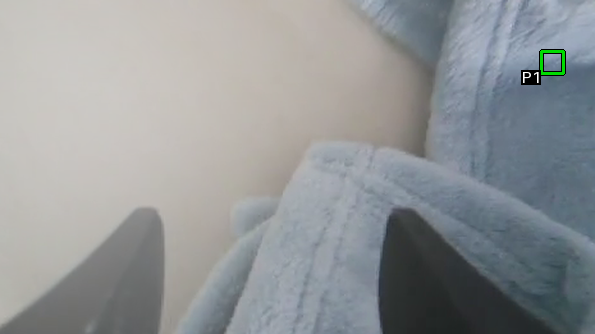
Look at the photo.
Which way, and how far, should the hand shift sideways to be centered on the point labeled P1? 10.4 cm to the right
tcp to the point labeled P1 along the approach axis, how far 12.5 cm
